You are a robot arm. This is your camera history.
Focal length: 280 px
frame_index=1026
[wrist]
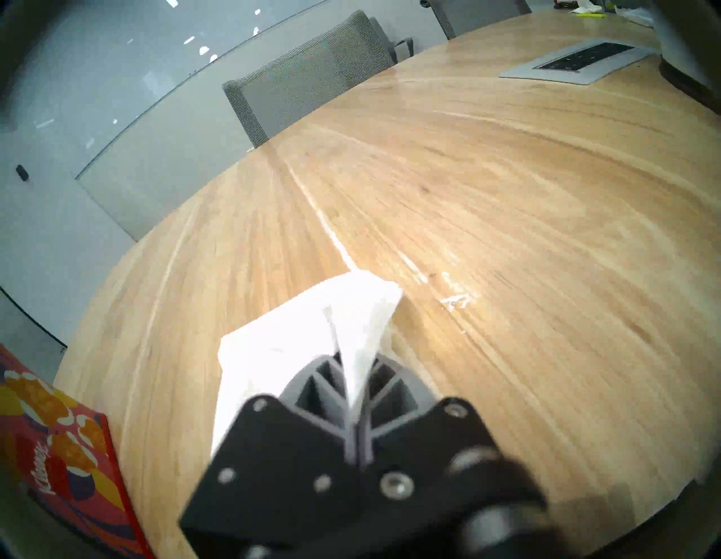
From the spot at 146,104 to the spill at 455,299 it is 2590 mm.
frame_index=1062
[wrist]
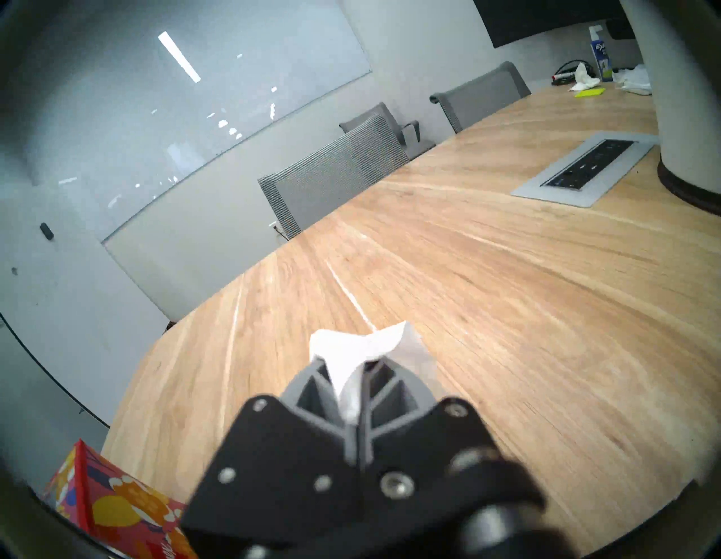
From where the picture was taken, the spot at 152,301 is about 2288 mm away.
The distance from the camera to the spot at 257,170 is 2197 mm.
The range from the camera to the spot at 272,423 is 69 mm.
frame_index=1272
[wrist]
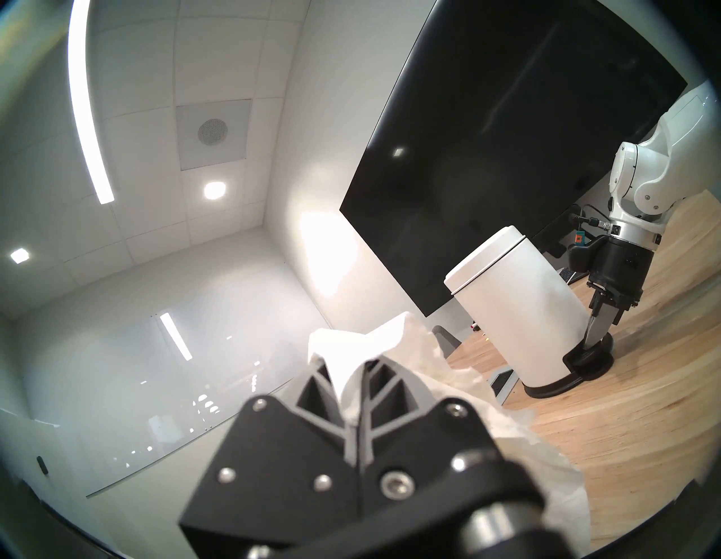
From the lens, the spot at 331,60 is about 1653 mm away.
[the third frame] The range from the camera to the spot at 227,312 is 2698 mm.
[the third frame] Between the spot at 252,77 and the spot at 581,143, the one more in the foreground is the spot at 581,143.
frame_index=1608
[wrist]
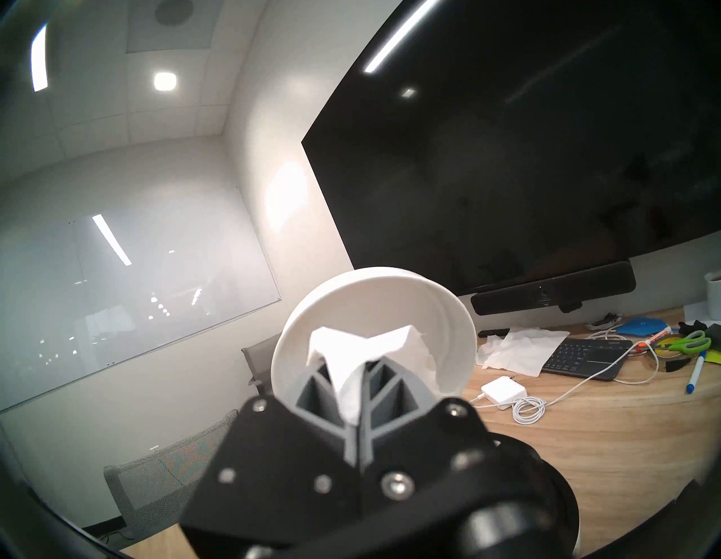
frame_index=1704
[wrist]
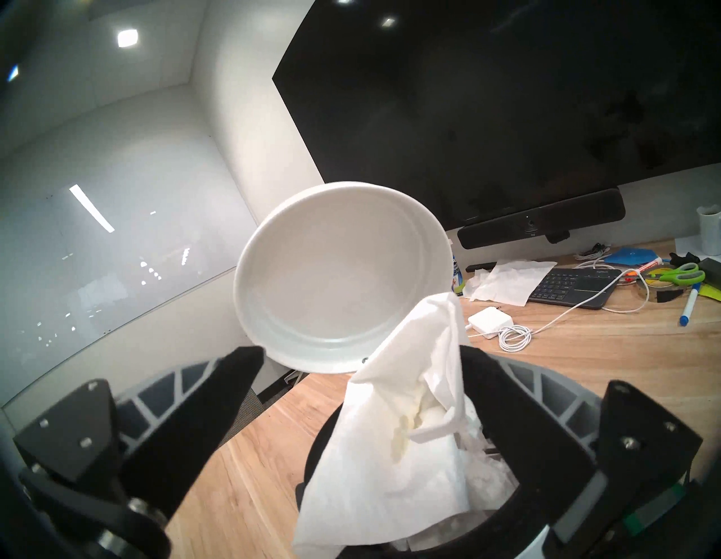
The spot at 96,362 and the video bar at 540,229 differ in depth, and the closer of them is the video bar at 540,229.
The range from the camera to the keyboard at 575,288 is 586 mm.
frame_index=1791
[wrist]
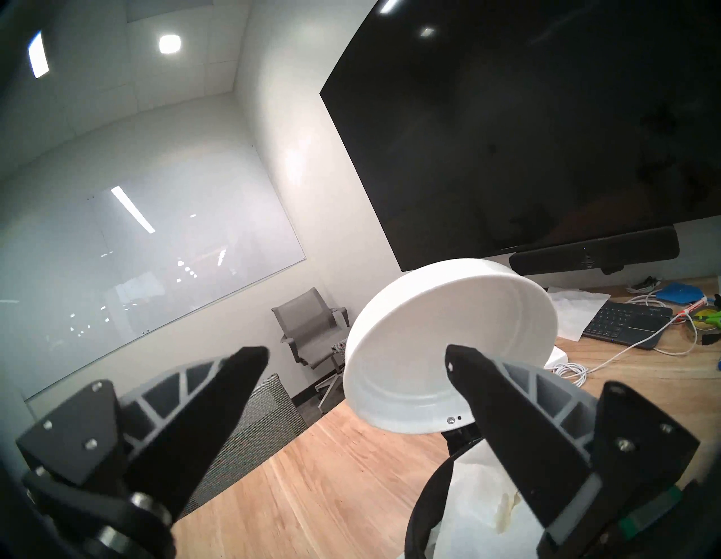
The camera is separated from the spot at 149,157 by 2037 mm.
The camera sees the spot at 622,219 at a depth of 539 mm.
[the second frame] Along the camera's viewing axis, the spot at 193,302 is 2418 mm out.
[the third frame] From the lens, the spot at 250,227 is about 3270 mm away.
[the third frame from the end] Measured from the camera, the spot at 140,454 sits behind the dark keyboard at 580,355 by 1085 mm.
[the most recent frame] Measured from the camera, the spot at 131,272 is 1920 mm away.
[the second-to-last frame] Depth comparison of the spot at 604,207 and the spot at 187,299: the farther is the spot at 187,299.
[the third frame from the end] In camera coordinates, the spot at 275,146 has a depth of 1831 mm.
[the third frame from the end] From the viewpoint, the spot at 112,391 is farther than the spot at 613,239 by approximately 1150 mm.
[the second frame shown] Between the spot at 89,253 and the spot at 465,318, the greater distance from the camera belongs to the spot at 89,253.
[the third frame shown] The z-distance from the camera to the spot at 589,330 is 345 mm.
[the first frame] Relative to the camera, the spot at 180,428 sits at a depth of 138 mm.
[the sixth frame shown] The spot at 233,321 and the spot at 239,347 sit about 222 mm from each other.
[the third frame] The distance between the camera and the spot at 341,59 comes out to 1583 mm.
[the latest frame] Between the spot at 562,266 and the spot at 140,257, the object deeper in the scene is the spot at 140,257.
